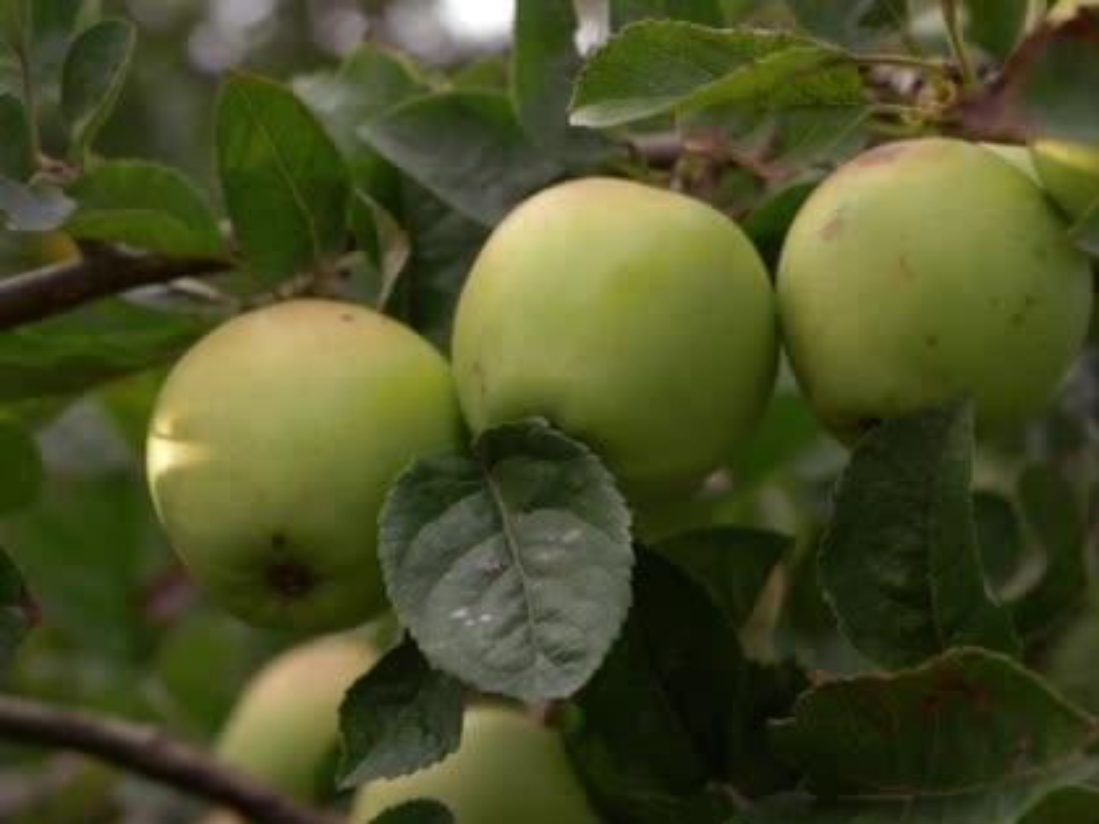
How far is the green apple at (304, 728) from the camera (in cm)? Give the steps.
Opposite edges: (359, 633), (293, 798)
Physical size ≈ 3.9 cm
Size in the image = √((359 - 293)² + (798 - 633)²) = 178 px
Focal length ≈ 6550 px
Depth = focal length × physical size / size in the image = 6550 × 3.9 / 178 = 143.5 cm
